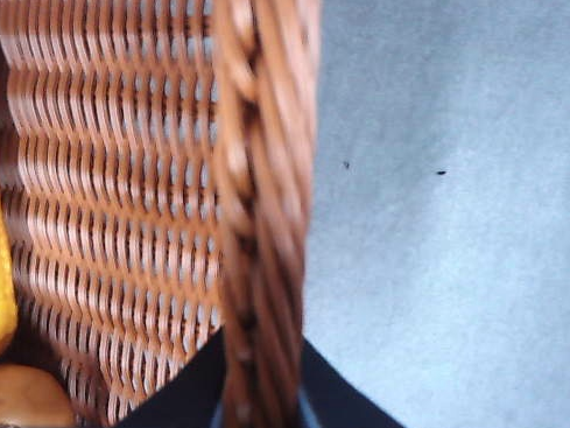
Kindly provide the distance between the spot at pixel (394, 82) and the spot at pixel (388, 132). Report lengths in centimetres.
2.7 cm
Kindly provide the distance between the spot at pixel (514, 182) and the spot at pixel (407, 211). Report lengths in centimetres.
6.2 cm
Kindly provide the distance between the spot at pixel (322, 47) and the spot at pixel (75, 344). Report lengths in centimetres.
19.8 cm
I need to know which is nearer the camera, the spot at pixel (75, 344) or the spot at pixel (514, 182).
the spot at pixel (75, 344)
